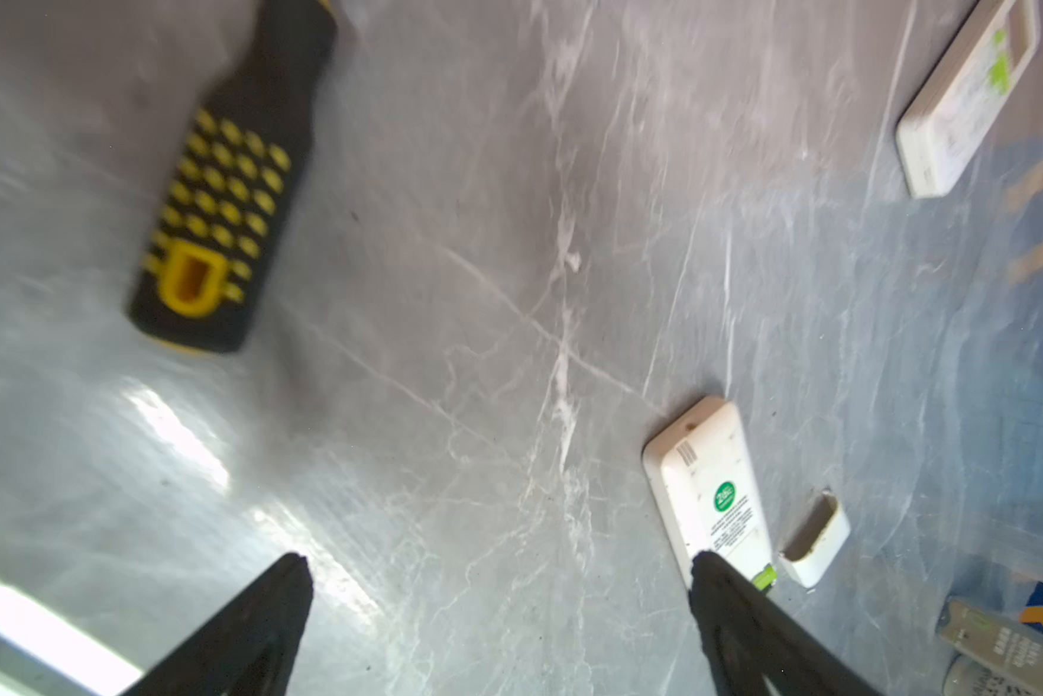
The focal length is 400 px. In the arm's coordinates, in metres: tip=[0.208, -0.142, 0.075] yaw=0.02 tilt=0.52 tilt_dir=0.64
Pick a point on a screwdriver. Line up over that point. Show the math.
Screwdriver: at (226, 184)
Where the gripper would land: (427, 463)
Error right in the image ≈ -0.051 m
Error up in the image ≈ 0.087 m
Image right, in the arm's axes = (cos(yaw), sin(yaw)) = (cos(0.02), sin(0.02)) = (1.000, 0.020)
Image up, in the arm's axes = (-sin(yaw), cos(yaw)) = (-0.020, 1.000)
Move = error right · image right + error up · image up = -0.051 · (1.000, 0.020) + 0.087 · (-0.020, 1.000) = (-0.053, 0.086) m
Goal = tip + move = (0.208, -0.142) + (-0.053, 0.086) = (0.155, -0.056) m
Distance to move = √((-0.053)² + 0.086²) = 0.101 m
Lined up already (within 0.02 m)? 0.101 ≥ 0.02, so no
